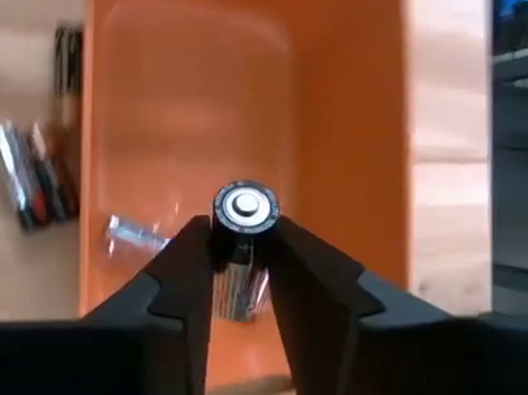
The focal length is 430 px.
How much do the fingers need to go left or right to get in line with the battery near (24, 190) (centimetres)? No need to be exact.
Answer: 9 centimetres to the left
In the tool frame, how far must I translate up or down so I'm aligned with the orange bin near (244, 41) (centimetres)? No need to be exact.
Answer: 3 centimetres up
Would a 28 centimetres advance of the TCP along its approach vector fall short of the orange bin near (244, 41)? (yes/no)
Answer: No
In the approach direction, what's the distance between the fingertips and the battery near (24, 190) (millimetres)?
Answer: About 82 millimetres
